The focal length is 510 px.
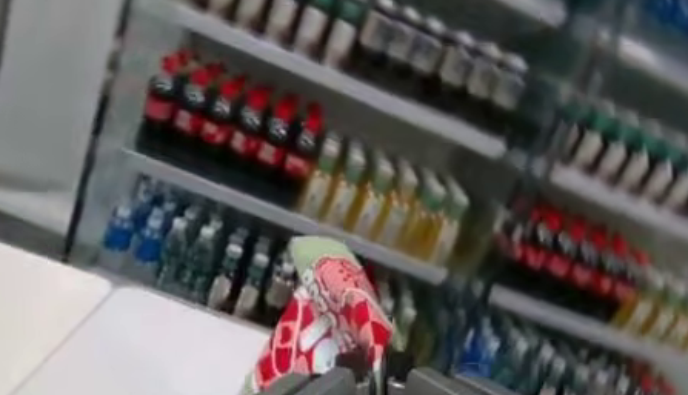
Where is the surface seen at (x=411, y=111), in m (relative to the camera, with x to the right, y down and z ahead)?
(0.164, -0.206, 1.248)

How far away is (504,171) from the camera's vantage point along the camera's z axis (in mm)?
1284

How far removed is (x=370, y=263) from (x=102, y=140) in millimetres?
805

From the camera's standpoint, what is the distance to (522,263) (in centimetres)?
137.4

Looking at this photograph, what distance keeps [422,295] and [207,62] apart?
92.5 cm

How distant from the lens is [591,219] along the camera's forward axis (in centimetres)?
165.8

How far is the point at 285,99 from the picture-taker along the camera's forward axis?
140.4 centimetres

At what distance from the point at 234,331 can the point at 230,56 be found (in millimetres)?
1100

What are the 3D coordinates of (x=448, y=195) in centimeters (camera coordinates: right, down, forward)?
(28.0, -0.2, 136.6)

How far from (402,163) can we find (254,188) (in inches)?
16.45

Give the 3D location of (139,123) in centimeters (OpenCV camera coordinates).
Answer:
(-50.9, -18.2, 127.8)

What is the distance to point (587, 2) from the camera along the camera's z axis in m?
1.190

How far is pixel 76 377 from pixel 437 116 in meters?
1.014

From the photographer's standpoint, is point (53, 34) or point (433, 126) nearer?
point (433, 126)

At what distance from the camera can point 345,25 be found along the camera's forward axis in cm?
124.0

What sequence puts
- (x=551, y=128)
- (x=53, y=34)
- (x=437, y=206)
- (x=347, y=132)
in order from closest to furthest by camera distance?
(x=551, y=128)
(x=437, y=206)
(x=347, y=132)
(x=53, y=34)

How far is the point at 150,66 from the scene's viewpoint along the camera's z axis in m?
1.246

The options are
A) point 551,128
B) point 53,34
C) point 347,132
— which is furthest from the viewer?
point 53,34

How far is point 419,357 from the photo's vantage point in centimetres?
135.8

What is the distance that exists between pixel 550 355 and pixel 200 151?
112.3 cm

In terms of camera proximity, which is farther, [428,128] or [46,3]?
[46,3]

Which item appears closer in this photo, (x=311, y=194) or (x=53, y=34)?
(x=311, y=194)

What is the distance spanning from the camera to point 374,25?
124.7 cm
